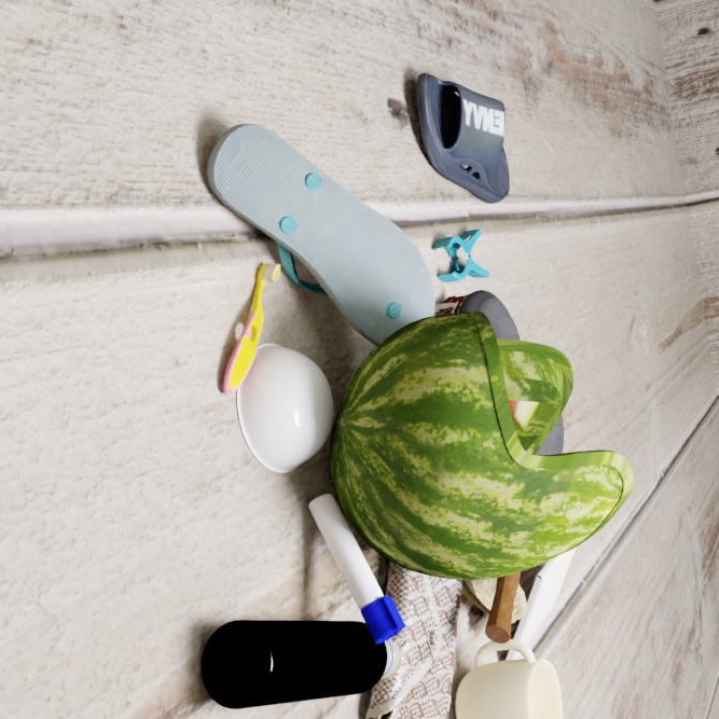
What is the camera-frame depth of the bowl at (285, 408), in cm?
82.8
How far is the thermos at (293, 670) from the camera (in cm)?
79.9
